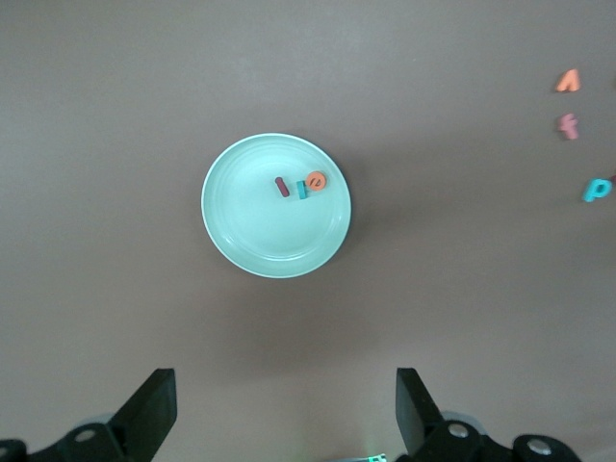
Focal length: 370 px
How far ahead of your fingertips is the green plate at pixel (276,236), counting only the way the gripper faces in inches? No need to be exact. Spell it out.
fourteen inches
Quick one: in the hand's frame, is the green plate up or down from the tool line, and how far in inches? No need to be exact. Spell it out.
up one inch
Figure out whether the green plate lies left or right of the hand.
left
